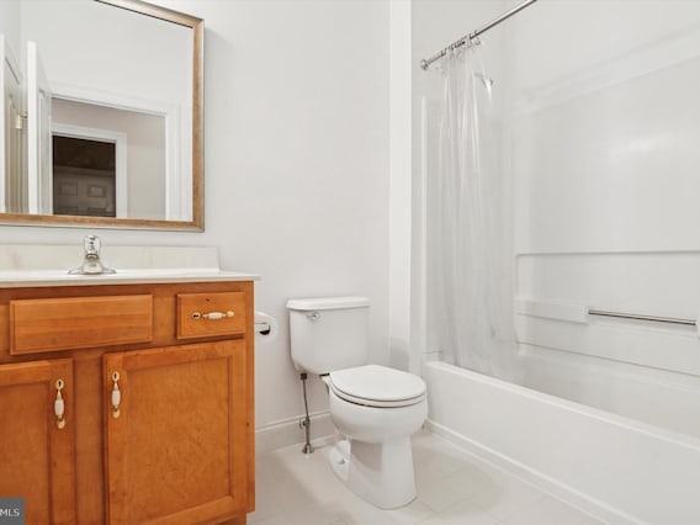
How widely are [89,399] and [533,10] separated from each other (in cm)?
291

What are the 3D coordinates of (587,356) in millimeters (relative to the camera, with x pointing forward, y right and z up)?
(2154, 1229, -490)

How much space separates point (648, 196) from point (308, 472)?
6.51 ft

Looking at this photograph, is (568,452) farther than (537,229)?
No

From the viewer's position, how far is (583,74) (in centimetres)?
219

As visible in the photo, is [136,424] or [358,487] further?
[358,487]

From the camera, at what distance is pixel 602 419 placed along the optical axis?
1.45 meters

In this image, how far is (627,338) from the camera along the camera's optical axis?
201 centimetres

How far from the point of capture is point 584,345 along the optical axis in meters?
2.17

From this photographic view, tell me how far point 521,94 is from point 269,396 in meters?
2.24

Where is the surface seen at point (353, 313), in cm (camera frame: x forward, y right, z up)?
(191, 1, -24)

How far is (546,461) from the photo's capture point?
160 centimetres

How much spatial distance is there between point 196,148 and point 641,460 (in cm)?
196

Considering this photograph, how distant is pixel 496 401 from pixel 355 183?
1248mm

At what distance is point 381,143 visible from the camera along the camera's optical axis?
7.38 feet

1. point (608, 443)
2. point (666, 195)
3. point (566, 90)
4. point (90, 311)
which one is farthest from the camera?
point (566, 90)

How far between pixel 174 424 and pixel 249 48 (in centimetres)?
158

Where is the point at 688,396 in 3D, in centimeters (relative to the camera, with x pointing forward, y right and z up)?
(178, 144, -57)

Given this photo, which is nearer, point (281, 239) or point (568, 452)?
point (568, 452)

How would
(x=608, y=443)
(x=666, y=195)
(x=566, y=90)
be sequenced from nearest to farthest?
(x=608, y=443), (x=666, y=195), (x=566, y=90)

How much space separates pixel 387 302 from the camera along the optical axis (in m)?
2.28

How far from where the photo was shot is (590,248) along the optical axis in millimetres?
2137

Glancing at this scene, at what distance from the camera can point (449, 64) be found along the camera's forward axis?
6.72ft
